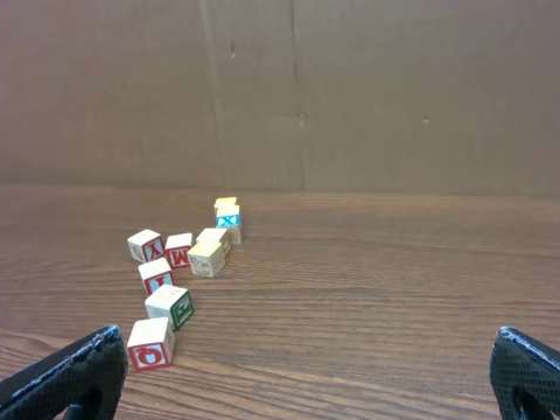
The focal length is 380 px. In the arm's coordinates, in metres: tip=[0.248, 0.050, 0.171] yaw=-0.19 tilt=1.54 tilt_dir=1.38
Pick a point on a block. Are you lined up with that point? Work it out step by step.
Block: at (152, 336)
Spot straight below the gripper: below the picture
Gap right in the picture ~ -0.141 m
Gap up in the picture ~ 0.165 m
Picture right, in the arm's axes = (cos(yaw), sin(yaw)) = (cos(-0.19), sin(-0.19)) = (0.982, -0.189)
Picture up, in the arm's axes = (-sin(yaw), cos(yaw)) = (0.189, 0.982)
Move = gap right * picture right + gap up * picture up = -0.141 * (0.982, -0.189) + 0.165 * (0.189, 0.982) = (-0.107, 0.189) m
Target = tip + move = (0.248, 0.050) + (-0.107, 0.189) = (0.141, 0.239) m
Length of the move = sqrt((-0.107)**2 + 0.189**2) = 0.217 m
Lined up (within 0.02 m)? 0.217 >= 0.02, so no
